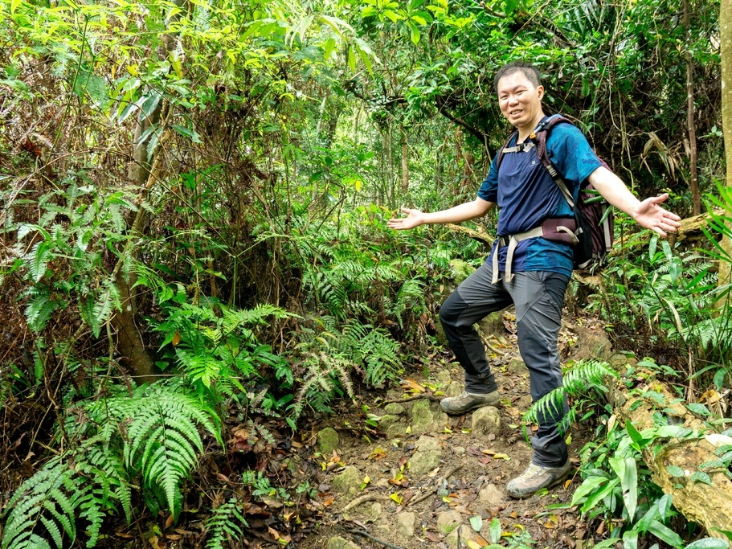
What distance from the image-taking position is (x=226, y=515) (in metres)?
2.72

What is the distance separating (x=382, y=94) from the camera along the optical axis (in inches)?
284

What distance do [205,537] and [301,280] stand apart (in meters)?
1.90

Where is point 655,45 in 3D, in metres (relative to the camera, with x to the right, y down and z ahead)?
(3.79, -3.00, 6.14)

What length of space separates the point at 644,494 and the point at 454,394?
6.35ft

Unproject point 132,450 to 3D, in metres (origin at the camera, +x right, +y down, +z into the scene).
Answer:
(-1.12, 0.85, 2.33)

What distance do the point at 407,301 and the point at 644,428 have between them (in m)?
2.50

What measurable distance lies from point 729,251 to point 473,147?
4.27m

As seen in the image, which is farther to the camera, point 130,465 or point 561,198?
point 561,198

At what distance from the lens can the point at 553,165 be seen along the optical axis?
305cm

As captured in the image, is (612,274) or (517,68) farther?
(612,274)

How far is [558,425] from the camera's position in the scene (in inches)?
118

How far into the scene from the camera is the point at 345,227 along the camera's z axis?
189 inches

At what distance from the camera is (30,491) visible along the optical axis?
2424 millimetres

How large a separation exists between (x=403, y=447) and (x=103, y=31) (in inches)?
139

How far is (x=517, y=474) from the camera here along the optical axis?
3.37 metres

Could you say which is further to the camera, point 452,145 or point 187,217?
point 452,145

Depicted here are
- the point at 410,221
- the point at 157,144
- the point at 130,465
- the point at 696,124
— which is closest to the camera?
the point at 130,465

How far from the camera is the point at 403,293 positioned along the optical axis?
187 inches

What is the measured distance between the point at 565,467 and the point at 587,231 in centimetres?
155

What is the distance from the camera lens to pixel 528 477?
10.1 feet

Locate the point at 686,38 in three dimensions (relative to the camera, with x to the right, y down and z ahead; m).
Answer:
(3.77, -2.78, 5.50)

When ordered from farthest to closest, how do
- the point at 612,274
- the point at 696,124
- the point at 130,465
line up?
the point at 696,124 → the point at 612,274 → the point at 130,465
